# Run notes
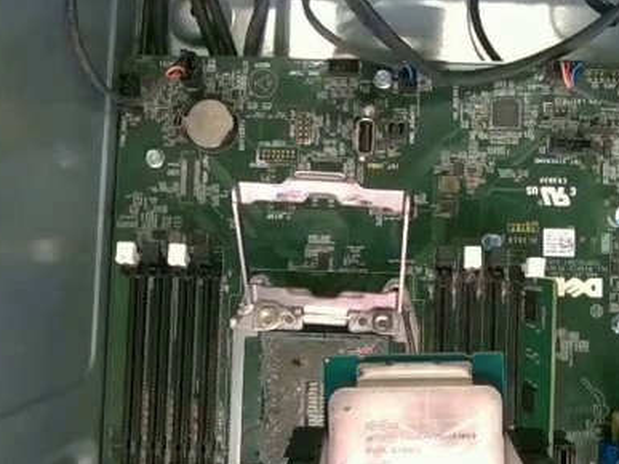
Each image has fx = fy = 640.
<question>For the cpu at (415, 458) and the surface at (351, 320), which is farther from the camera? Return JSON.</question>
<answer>{"answer": "surface at (351, 320)"}</answer>
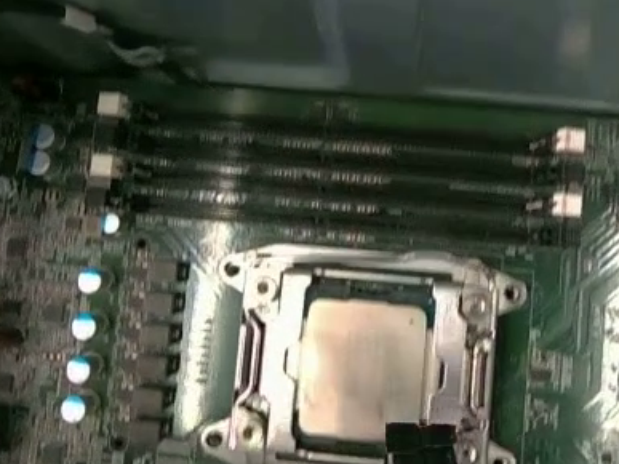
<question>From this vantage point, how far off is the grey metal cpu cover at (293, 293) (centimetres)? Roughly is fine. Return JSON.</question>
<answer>{"answer_cm": 21}</answer>
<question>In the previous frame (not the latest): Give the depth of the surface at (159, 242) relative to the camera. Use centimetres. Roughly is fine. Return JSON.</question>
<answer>{"answer_cm": 26}</answer>
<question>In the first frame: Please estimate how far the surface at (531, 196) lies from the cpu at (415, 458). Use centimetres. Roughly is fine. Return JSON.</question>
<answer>{"answer_cm": 14}</answer>
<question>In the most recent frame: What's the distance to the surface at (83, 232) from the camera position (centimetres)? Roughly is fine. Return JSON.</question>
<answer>{"answer_cm": 22}</answer>
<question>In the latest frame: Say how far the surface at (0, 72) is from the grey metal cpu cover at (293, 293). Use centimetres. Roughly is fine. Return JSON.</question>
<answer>{"answer_cm": 13}</answer>
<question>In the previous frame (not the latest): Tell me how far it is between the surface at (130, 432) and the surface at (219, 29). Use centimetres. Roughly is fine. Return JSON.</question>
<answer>{"answer_cm": 17}</answer>
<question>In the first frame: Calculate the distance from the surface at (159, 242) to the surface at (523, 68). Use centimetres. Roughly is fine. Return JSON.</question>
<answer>{"answer_cm": 16}</answer>
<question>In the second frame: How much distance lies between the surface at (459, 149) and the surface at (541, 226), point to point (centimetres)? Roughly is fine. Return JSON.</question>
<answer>{"answer_cm": 4}</answer>
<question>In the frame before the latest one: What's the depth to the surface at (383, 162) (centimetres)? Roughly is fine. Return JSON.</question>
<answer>{"answer_cm": 26}</answer>
